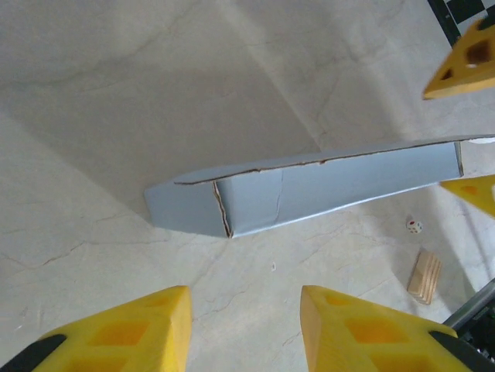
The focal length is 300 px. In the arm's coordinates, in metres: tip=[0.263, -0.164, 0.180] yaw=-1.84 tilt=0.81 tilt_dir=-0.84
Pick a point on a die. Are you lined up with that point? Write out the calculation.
Die: at (414, 226)
Where the gripper would land, going straight down: (140, 271)
Gap right in the image ≈ 0.332 m
Gap up in the image ≈ 0.041 m
Image right, in the arm's axes = (cos(yaw), sin(yaw)) = (cos(-1.84), sin(-1.84)) = (-0.266, -0.964)
Image up, in the arm's axes = (-sin(yaw), cos(yaw)) = (0.964, -0.266)
Move = gap right * image right + gap up * image up = 0.332 * (-0.266, -0.964) + 0.041 * (0.964, -0.266) = (-0.049, -0.331) m
Target = tip + move = (0.263, -0.164) + (-0.049, -0.331) = (0.214, -0.495) m
Distance to move = sqrt((-0.049)^2 + (-0.331)^2) = 0.335 m
Lined up (within 0.02 m)? 0.335 >= 0.02, so no
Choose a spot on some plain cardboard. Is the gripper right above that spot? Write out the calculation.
Plain cardboard: at (243, 199)
Where the gripper would land, going straight down: (140, 271)
Gap right in the image ≈ 0.016 m
Gap up in the image ≈ 0.037 m
Image right, in the arm's axes = (cos(yaw), sin(yaw)) = (cos(-1.84), sin(-1.84)) = (-0.266, -0.964)
Image up, in the arm's axes = (-sin(yaw), cos(yaw)) = (0.964, -0.266)
Move = gap right * image right + gap up * image up = 0.016 * (-0.266, -0.964) + 0.037 * (0.964, -0.266) = (0.031, -0.025) m
Target = tip + move = (0.263, -0.164) + (0.031, -0.025) = (0.294, -0.189) m
Distance to move = sqrt(0.031^2 + (-0.025)^2) = 0.040 m
Lined up (within 0.02 m)? 0.040 >= 0.02, so no
